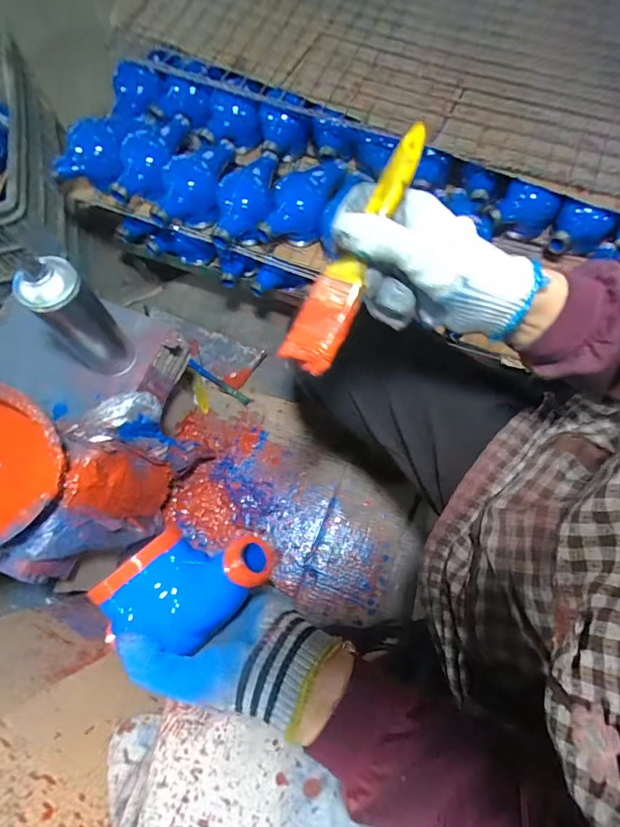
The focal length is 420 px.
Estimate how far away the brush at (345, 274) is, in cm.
28.0
